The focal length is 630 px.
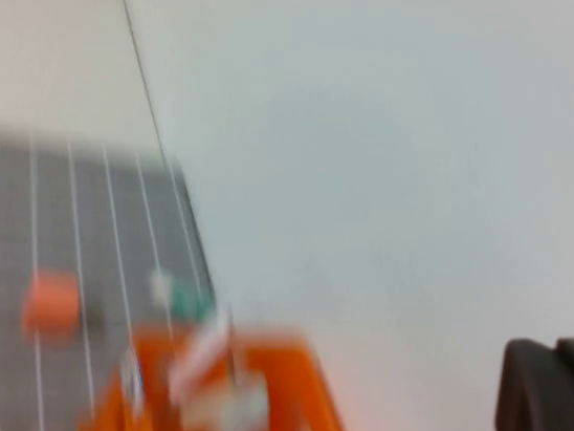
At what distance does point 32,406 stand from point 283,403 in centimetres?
18.7

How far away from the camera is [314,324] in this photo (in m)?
0.513

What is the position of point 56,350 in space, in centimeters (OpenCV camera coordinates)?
(-18.8, 11.0, 52.5)

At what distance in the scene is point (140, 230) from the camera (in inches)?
26.87

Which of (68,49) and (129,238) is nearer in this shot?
(129,238)

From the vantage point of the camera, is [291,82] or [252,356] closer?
[252,356]

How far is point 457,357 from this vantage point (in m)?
0.383

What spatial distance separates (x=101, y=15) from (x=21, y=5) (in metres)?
0.132

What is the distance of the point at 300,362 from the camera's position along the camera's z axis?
0.467 m

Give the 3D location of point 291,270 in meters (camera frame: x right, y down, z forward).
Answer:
(0.004, 0.047, 0.551)

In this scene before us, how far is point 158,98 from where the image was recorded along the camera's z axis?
879 mm

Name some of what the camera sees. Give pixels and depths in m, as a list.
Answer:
- blurred crate [227,391]: 0.413 m

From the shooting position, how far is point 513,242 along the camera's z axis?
35.9cm

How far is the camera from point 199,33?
2.595 feet

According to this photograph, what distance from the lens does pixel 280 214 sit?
0.579m

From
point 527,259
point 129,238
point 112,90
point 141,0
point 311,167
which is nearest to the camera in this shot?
point 527,259

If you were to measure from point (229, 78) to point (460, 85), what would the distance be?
351 mm

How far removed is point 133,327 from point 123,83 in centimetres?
46.8
